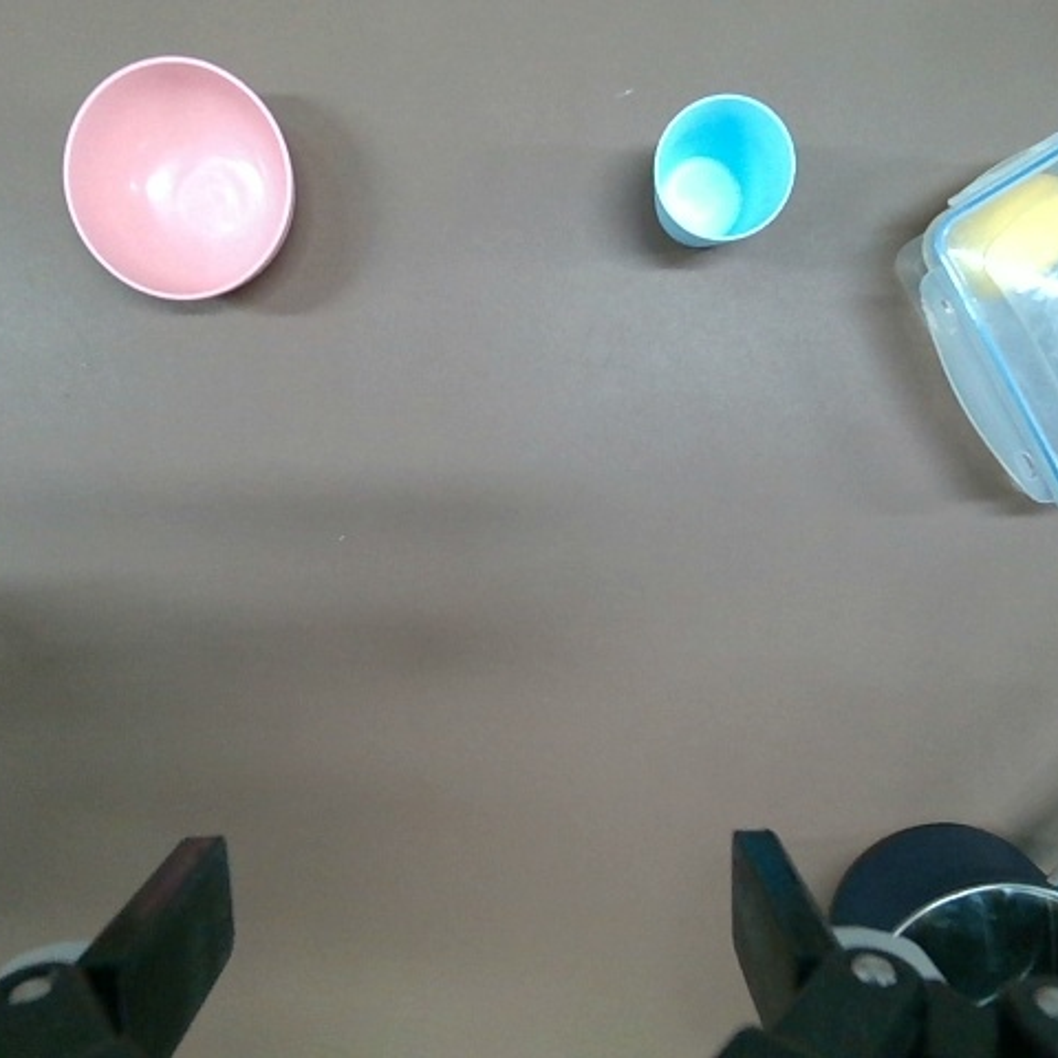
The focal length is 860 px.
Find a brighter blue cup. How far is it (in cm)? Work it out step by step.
Location: (724, 159)
Edges: (725, 95), (725, 241)
Apparent span = 241 - 95 = 146 px
Physical span: about 8.4 cm
Distance = focal length * physical span / apparent span = 860 * 8.4 / 146 = 49.5 cm
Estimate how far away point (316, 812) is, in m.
0.606
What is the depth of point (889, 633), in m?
0.575
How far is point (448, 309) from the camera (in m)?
0.545
